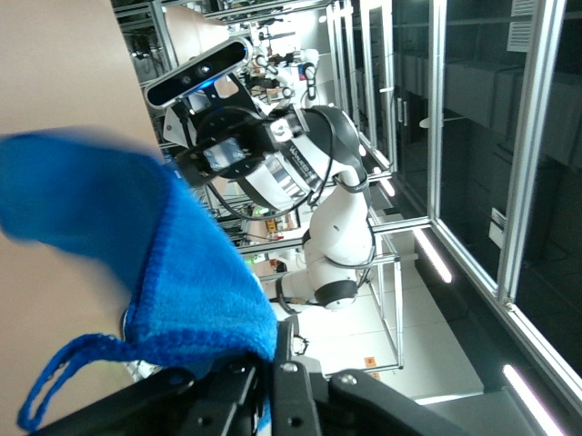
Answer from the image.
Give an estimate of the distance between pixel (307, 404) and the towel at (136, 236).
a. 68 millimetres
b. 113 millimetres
b. 113 millimetres
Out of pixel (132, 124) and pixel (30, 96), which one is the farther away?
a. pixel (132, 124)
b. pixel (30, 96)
a. pixel (132, 124)
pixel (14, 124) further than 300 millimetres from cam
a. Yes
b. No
a. Yes
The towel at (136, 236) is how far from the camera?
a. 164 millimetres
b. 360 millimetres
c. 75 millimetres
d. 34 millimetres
a. 164 millimetres
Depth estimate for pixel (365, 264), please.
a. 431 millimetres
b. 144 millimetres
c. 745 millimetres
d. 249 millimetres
c. 745 millimetres
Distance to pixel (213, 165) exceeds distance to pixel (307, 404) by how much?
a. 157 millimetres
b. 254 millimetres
b. 254 millimetres
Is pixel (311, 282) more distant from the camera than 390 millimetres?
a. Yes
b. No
a. Yes
